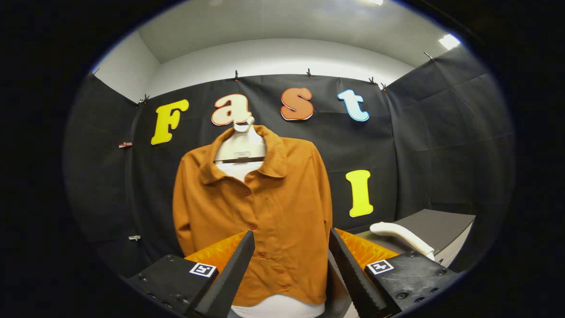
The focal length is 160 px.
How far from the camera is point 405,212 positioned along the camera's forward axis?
821 millimetres

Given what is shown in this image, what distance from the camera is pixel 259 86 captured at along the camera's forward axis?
2.940 ft

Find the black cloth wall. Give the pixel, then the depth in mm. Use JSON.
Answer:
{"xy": [412, 141], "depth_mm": 843}

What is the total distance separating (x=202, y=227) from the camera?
31.6 centimetres

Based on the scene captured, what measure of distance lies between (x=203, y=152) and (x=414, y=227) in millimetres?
715

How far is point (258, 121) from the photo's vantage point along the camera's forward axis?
0.847 m

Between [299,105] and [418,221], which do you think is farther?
[299,105]

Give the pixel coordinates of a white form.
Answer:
[278,311]

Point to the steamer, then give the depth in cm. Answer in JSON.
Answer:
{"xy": [401, 236], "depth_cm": 28.3}

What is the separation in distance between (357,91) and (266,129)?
991 millimetres

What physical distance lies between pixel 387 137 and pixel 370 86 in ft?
1.824

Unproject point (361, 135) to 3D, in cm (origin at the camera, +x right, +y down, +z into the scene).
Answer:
(51.4, -18.5, 92.3)

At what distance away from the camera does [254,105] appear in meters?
0.863

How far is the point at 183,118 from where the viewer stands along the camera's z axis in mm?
761

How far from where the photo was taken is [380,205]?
0.856 m

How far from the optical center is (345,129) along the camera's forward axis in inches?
35.67

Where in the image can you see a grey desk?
(441,226)

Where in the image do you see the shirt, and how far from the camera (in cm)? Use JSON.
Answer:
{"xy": [264, 212], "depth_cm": 34.4}

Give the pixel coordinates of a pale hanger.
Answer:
(242, 146)

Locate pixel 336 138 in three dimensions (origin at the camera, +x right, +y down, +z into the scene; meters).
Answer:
(0.320, -0.141, 0.894)

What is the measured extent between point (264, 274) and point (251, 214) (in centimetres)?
19.1

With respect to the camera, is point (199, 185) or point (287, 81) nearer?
point (199, 185)

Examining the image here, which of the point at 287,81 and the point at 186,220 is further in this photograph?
the point at 287,81
